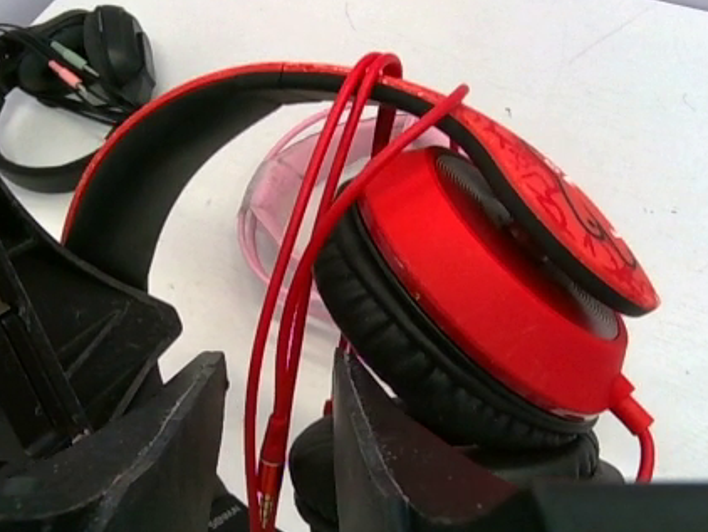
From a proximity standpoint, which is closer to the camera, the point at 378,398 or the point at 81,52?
the point at 378,398

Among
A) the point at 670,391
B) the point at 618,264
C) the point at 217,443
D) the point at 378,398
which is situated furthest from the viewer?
the point at 670,391

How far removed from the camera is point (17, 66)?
1.894 feet

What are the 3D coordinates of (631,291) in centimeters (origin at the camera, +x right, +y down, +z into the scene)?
(6.3, 0.6, 15.3)

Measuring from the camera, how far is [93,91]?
56.1cm

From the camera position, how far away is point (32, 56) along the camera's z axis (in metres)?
0.57

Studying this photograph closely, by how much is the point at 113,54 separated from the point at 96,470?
0.56 m

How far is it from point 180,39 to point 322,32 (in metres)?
0.14

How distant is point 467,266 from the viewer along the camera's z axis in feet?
0.48

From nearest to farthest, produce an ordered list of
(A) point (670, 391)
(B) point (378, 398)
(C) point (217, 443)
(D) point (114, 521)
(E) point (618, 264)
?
1. (D) point (114, 521)
2. (B) point (378, 398)
3. (C) point (217, 443)
4. (E) point (618, 264)
5. (A) point (670, 391)

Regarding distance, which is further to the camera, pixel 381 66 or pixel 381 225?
pixel 381 66

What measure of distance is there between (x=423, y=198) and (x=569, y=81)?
1.549 ft

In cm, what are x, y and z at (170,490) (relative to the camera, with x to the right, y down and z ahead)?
(-2.5, 3.1, 8.7)

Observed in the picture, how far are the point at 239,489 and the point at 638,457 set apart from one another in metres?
0.25

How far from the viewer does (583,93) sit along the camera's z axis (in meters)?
0.56

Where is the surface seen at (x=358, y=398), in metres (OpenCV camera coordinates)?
(0.001, 0.023, 0.112)

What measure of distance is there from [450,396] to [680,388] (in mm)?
346

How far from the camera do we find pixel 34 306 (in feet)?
0.63

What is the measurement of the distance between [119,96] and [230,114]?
40.9cm

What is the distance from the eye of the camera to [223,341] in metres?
0.48

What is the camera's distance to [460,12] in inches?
24.78

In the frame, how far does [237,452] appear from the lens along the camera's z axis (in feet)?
1.43

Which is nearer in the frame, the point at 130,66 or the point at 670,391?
the point at 670,391
